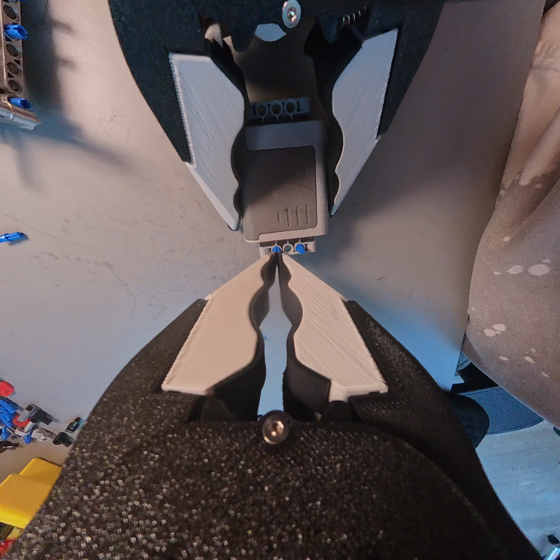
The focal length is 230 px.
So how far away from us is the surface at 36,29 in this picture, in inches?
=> About 5.1 inches
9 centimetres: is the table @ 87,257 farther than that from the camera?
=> Yes
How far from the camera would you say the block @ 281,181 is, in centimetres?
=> About 14.4 centimetres
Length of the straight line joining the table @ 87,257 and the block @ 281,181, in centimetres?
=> About 15.5 centimetres
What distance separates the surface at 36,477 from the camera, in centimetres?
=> About 22.6 centimetres
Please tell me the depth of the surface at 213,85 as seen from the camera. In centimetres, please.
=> About 8.5 centimetres
